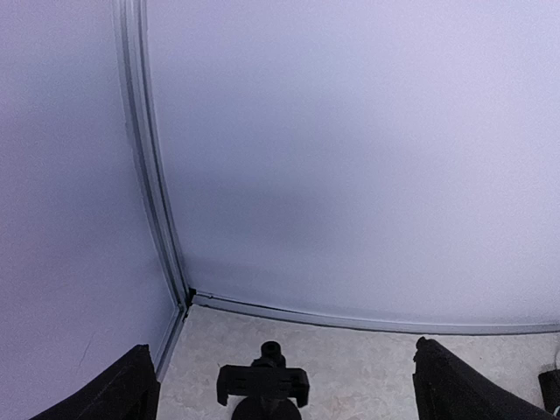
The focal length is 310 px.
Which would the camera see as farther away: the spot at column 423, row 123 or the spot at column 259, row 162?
The spot at column 259, row 162.
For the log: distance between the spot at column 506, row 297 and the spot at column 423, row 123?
Around 445 mm.
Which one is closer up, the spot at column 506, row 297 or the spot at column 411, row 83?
The spot at column 411, row 83.
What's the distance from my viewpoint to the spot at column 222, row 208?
Around 479 mm.
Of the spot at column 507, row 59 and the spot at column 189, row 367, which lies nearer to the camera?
The spot at column 507, row 59.
